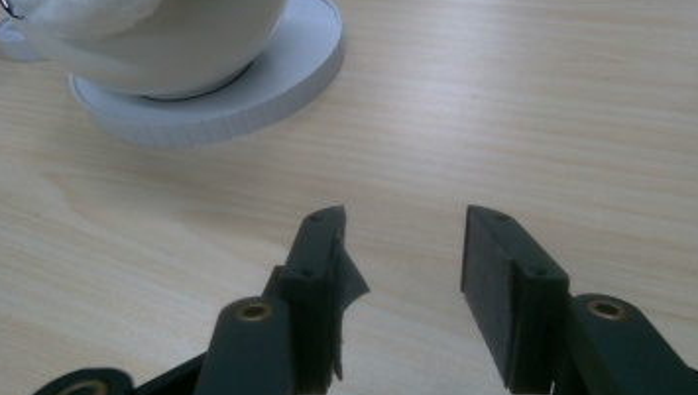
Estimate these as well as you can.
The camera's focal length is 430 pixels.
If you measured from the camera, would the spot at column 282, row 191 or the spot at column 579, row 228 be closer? The spot at column 579, row 228.
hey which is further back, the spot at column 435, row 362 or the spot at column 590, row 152 The spot at column 590, row 152.
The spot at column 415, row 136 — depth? 21.1 cm.
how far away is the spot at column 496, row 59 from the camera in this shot 24.4 cm.
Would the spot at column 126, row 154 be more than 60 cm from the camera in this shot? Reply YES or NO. NO.
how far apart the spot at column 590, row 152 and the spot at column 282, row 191 14.1 cm.
